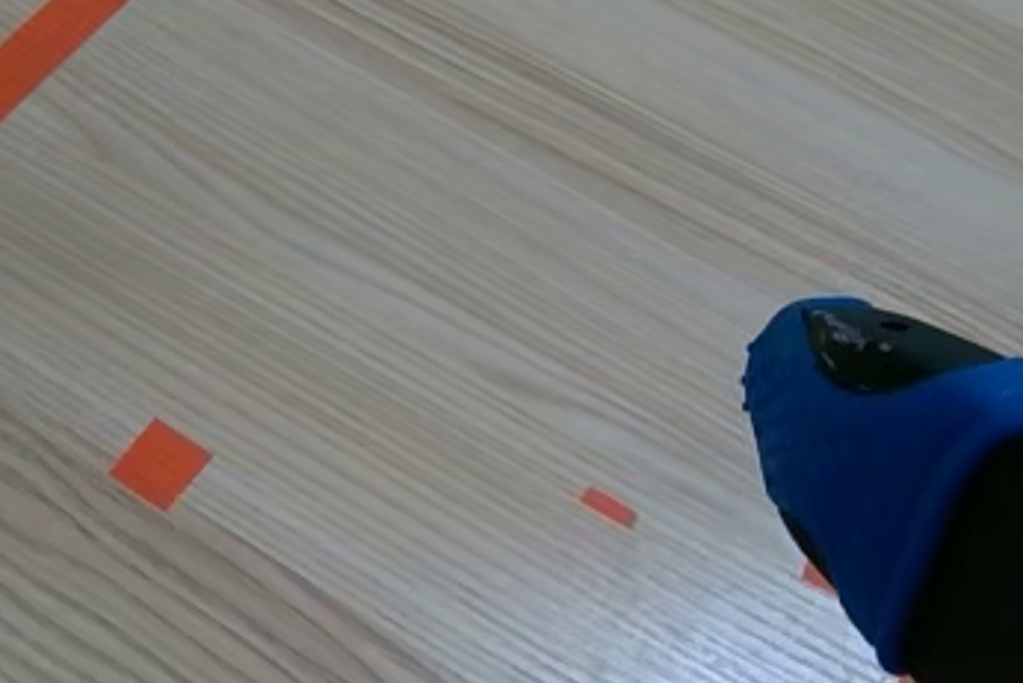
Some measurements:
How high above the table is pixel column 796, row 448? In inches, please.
7.9 inches
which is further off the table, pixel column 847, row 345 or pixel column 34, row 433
Pixel column 847, row 345
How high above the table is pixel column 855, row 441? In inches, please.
8.2 inches
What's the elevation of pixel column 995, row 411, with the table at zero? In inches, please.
8.7 inches
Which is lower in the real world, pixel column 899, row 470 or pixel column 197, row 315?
Pixel column 197, row 315
